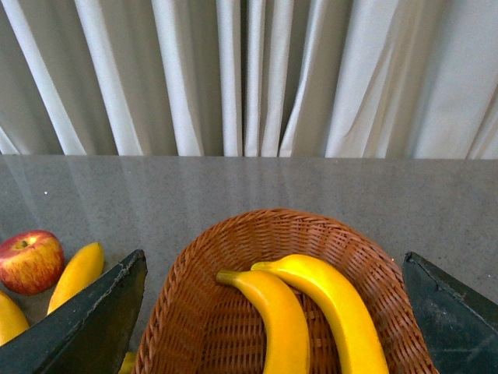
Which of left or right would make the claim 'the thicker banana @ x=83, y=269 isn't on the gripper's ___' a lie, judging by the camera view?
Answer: Left
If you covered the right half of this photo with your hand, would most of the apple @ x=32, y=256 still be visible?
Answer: Yes
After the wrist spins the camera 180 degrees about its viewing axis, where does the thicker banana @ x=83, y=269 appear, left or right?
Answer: Right
